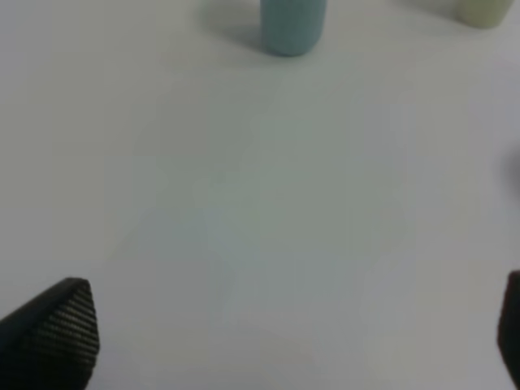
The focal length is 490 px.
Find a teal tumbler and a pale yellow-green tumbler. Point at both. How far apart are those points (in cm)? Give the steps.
Teal tumbler: at (291, 22), depth ≈ 44.0 cm
Pale yellow-green tumbler: at (481, 14), depth ≈ 49.0 cm
Gap across the image ≈ 19.1 cm
Depth gap = 49.0 - 44.0 = 5.0 cm
Total distance = √(gap across the image² + depth gap²) = √(19.1² + 5.0²) = 19.7 cm
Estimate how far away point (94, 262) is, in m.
0.343
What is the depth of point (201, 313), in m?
0.318
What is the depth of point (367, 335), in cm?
30.8
